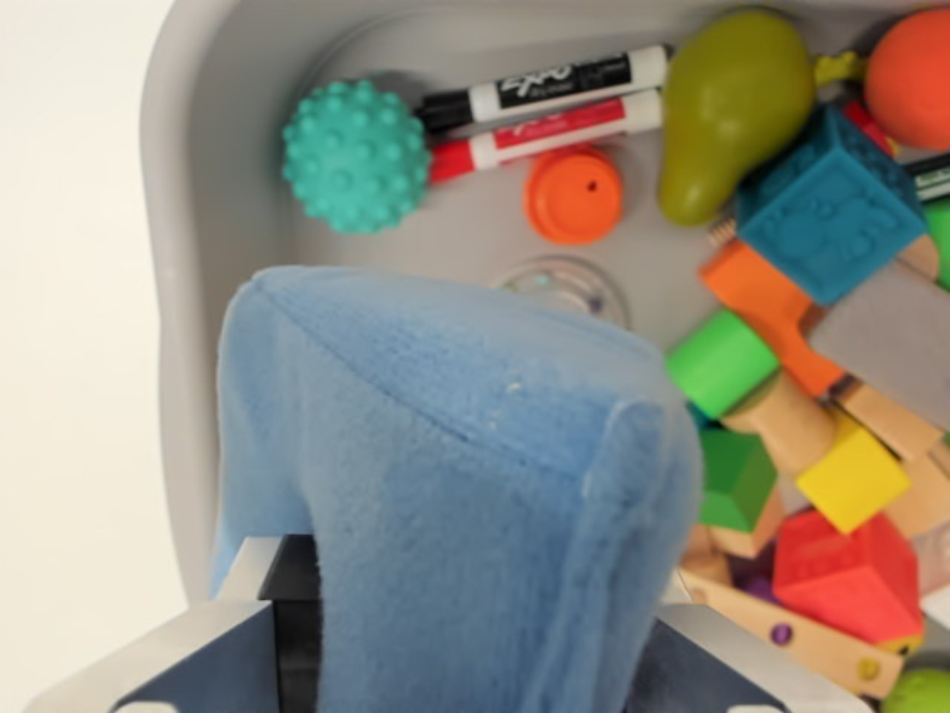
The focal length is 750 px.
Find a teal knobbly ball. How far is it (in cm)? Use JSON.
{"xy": [358, 159], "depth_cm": 32.7}
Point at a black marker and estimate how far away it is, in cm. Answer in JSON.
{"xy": [625, 73], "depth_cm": 35.6}
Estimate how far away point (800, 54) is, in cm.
32.2
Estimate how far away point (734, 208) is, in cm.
38.3
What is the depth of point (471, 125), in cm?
37.2
